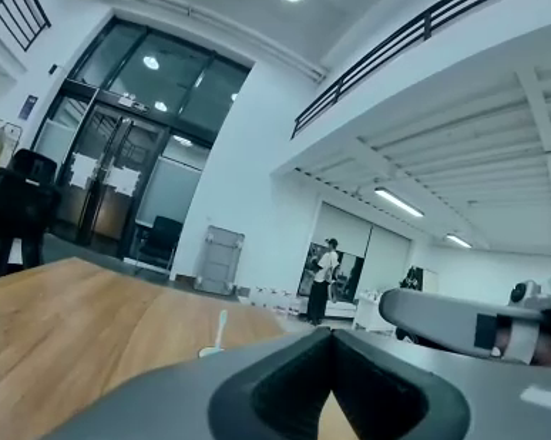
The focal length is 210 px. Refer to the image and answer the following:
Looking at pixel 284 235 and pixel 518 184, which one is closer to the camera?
pixel 518 184

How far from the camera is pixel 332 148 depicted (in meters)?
2.47

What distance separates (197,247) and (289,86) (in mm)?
3789

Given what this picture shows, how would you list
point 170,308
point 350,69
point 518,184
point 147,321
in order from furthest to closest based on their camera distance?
point 350,69 > point 518,184 > point 170,308 > point 147,321

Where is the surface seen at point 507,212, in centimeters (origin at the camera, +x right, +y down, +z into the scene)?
(380.6, -15.6, 227.8)

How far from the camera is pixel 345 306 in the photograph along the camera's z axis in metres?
4.57

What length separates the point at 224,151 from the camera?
12.984ft

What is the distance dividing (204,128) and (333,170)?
8.599 ft

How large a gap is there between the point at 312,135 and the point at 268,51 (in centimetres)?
291.2

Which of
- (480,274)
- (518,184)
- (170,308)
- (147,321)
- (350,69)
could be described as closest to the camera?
(147,321)

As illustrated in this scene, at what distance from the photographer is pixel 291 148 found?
3.40m

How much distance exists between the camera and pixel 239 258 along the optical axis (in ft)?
13.09

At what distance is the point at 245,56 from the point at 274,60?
0.63m

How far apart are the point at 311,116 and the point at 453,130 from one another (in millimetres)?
2734

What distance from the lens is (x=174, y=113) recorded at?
13.037 feet

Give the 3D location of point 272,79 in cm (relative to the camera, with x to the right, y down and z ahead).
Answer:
(-17.4, -301.9, 422.1)

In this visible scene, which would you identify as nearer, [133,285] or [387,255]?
[133,285]

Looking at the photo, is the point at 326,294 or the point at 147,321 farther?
the point at 326,294

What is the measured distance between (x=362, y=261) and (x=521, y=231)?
12.157ft

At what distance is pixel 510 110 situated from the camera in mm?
993

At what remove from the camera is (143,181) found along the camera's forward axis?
379.8cm

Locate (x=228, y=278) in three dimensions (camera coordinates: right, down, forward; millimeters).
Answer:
(-864, 1038, 3857)

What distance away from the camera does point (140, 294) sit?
0.82 m
